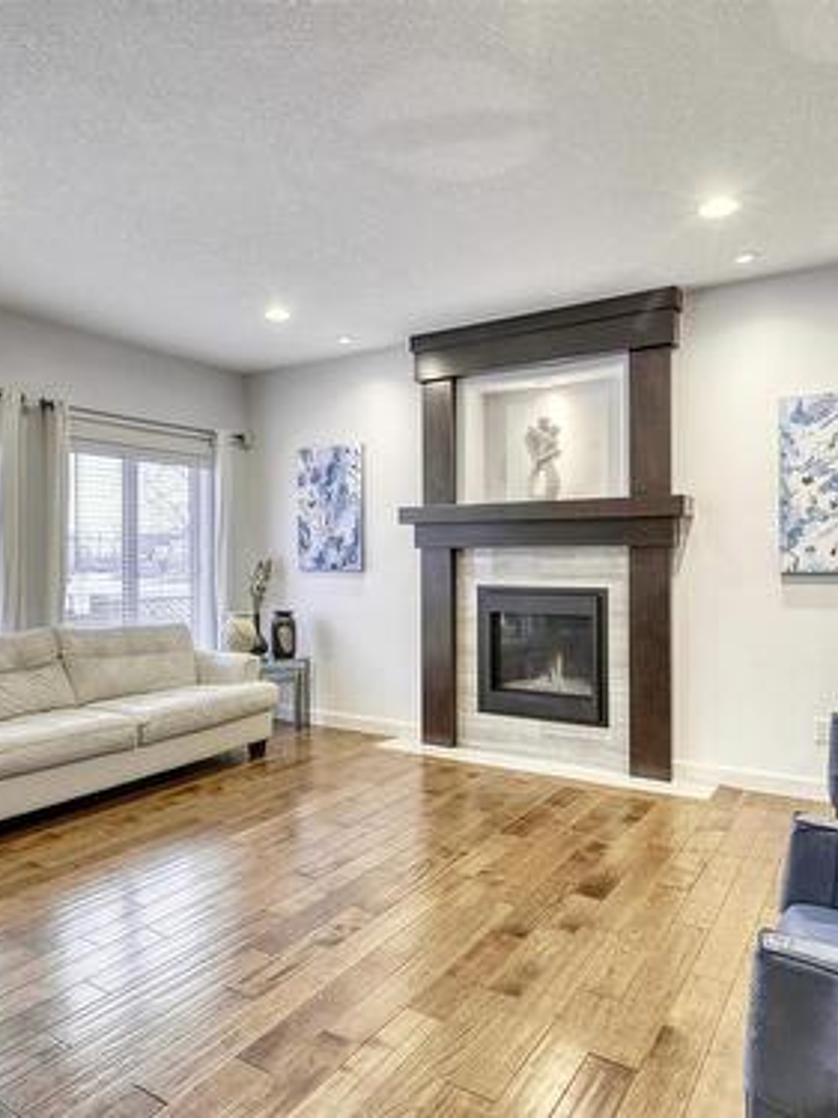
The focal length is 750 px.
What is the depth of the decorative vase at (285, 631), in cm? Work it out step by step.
Endpoints: (283, 609), (283, 660)
Real size ≈ 37.7 cm
Size in pixels = 660 − 609 = 51 px
Distance = focal length × real size ÷ size in pixels = 750 × 37.7 ÷ 51 = 554.4 cm
